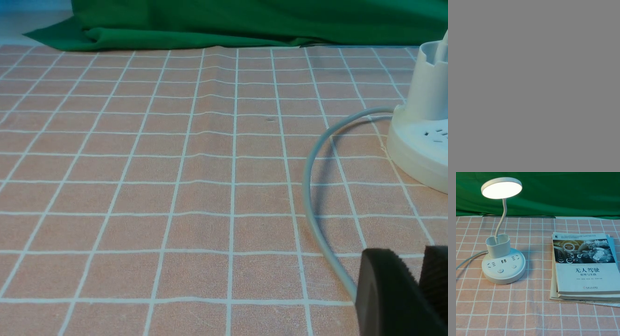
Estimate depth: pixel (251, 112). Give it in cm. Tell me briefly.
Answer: Maybe 45.8 centimeters.
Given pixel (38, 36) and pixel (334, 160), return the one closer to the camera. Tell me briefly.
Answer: The nearer one is pixel (334, 160).
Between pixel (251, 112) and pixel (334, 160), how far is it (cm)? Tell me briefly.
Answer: Roughly 11.8 centimeters.
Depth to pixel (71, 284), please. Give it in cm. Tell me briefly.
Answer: Close to 28.1 centimeters.
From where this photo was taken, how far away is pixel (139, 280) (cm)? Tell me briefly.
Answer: Looks like 28.2 centimeters.
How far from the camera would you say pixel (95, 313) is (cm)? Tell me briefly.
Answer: Looks like 26.3 centimeters.
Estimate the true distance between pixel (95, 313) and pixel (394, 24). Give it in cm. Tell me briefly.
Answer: Somewhere around 54.1 centimeters.
